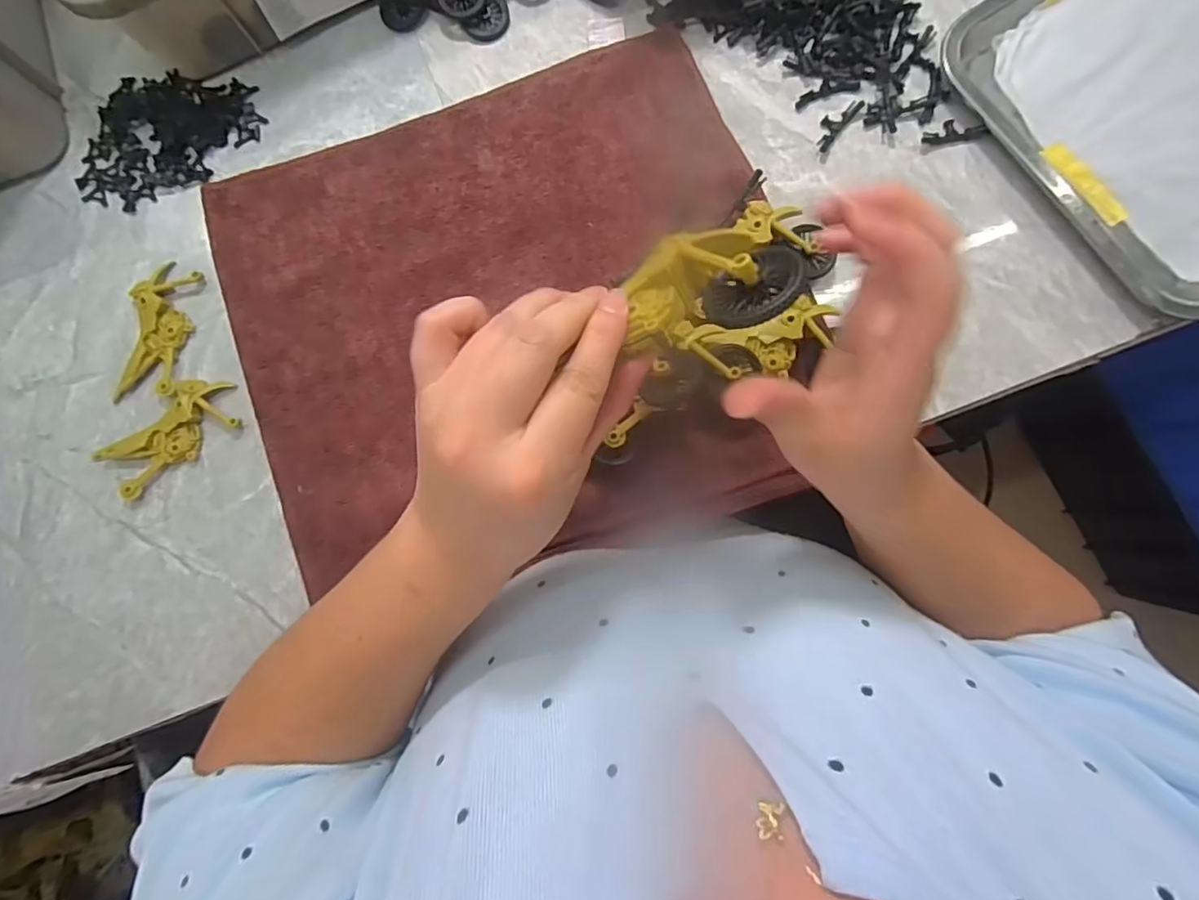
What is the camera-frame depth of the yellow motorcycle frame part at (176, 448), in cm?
41.3
